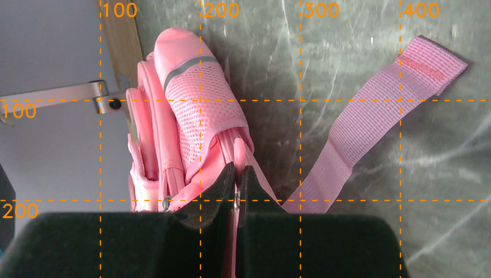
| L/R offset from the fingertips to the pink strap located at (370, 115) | Right: 72 mm. |
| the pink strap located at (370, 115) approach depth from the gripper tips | 16 mm. |
